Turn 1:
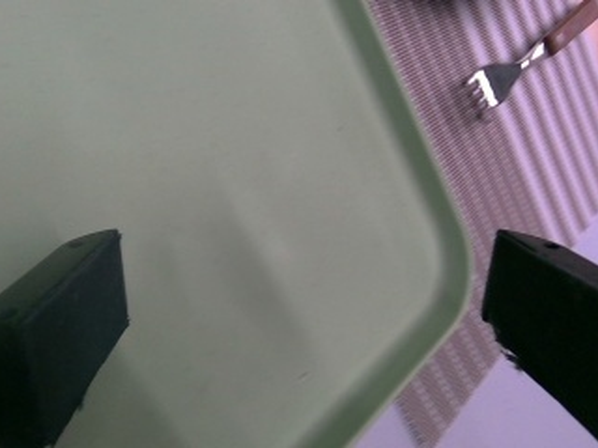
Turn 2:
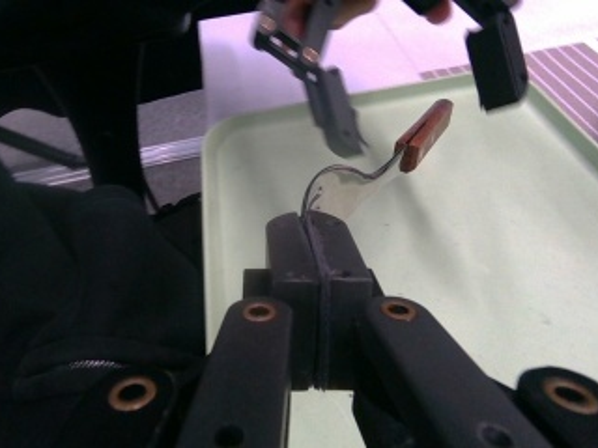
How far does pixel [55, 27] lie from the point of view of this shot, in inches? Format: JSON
{"result_in": 12.6}
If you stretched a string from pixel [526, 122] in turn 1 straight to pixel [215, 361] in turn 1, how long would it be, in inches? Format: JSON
{"result_in": 8.9}
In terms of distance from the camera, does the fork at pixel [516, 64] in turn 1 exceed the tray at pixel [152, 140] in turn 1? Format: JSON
{"result": true}
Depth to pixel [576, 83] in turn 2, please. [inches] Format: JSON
{"result_in": 13.7}
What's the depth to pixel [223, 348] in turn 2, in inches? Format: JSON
{"result_in": 2.5}
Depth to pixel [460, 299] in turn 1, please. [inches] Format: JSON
{"result_in": 7.2}
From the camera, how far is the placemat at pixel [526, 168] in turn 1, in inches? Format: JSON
{"result_in": 9.6}
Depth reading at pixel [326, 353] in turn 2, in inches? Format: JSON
{"result_in": 3.2}
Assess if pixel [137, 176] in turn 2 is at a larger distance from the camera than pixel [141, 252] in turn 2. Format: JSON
{"result": true}
